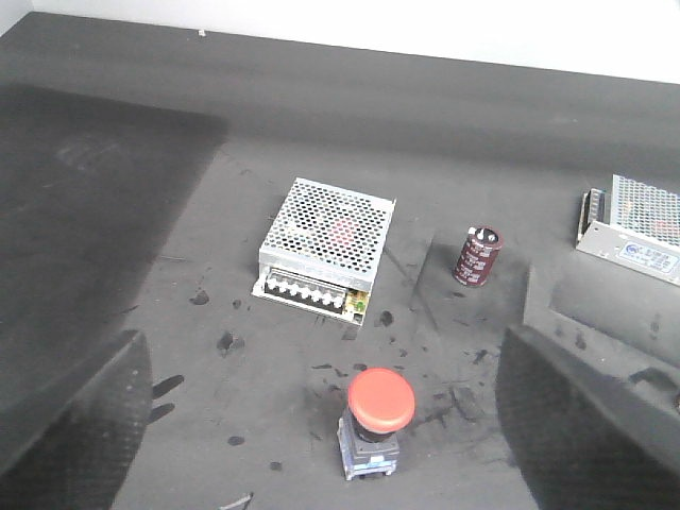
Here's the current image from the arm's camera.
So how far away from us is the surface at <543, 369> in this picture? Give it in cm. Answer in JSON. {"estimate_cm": 9.5}
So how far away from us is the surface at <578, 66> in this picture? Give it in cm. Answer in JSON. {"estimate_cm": 84.6}
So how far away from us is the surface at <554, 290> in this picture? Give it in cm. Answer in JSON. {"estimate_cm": 48.6}
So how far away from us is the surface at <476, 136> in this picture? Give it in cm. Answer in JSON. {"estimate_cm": 67.4}
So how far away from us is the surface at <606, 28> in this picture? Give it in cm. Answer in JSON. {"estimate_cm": 80.0}
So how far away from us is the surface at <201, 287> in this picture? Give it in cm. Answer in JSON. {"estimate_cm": 44.4}
